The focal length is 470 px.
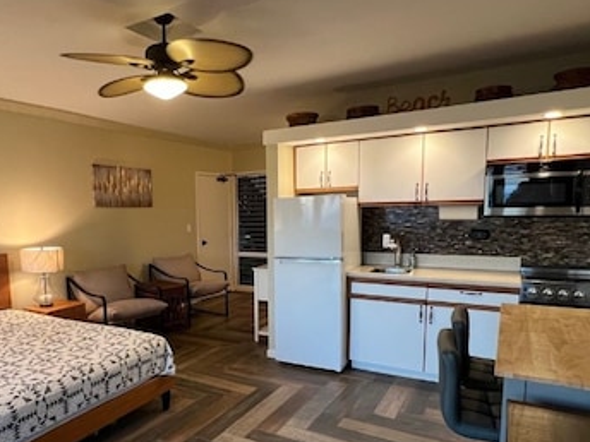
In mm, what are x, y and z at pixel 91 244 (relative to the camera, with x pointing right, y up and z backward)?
(-2309, -263, -4922)

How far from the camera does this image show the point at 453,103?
4.21m

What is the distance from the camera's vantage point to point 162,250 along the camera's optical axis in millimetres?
6042

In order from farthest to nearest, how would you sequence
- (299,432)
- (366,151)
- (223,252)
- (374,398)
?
1. (223,252)
2. (366,151)
3. (374,398)
4. (299,432)

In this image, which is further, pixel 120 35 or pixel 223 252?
pixel 223 252

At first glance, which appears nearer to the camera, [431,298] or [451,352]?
[451,352]

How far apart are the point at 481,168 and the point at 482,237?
65 centimetres

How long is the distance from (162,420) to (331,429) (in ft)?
3.80

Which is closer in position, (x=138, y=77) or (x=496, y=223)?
(x=138, y=77)

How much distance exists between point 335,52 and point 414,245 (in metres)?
1.98

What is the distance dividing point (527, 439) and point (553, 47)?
297cm

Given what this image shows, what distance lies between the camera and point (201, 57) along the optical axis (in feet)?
7.30

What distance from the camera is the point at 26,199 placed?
4.15 metres

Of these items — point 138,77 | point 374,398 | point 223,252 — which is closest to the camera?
point 138,77

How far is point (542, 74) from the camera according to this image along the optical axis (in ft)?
13.0

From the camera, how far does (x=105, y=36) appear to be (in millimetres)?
2633

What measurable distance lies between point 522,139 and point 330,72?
146 cm

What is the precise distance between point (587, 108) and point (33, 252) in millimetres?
4332

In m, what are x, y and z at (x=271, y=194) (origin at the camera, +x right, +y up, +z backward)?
(-0.25, 0.23, -4.39)

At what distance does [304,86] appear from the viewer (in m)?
4.05

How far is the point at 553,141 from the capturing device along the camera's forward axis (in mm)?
3732

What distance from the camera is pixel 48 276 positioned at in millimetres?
4337

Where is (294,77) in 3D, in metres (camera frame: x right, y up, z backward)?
(-0.05, 1.08, -3.76)
